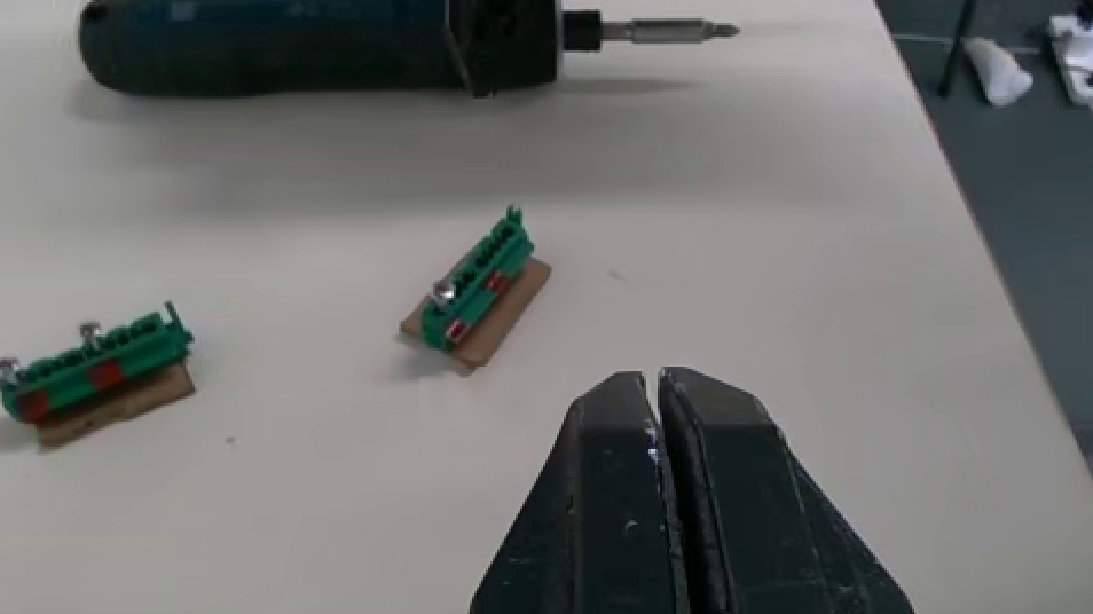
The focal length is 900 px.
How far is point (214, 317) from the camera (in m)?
0.268
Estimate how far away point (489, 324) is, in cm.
26.4
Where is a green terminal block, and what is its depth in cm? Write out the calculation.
Position in the image: (466, 294)
Endpoints: (424, 340), (523, 229)
Span in pixels = √((523 - 424)² + (340 - 229)²) = 149 px
Actual span ≈ 4.4 cm
Distance = focal length × actual span / span in pixels = 900 × 4.4 / 149 = 26.6 cm
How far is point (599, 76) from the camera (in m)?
0.349
